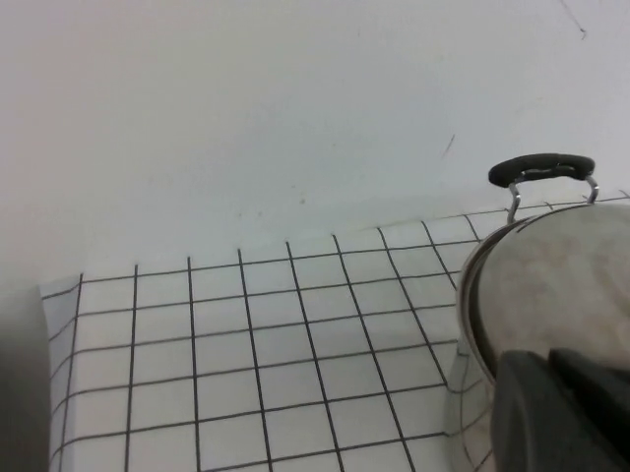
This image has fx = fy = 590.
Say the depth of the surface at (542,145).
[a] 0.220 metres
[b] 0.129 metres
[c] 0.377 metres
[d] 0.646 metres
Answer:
d
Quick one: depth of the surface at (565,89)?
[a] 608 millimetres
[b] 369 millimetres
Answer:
a
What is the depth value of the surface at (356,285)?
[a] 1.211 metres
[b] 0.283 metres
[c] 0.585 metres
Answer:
c
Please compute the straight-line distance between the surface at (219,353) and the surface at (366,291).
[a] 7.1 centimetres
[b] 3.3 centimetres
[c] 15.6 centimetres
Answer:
c
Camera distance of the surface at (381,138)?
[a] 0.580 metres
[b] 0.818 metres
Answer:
a
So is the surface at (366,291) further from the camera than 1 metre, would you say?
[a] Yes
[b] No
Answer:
b
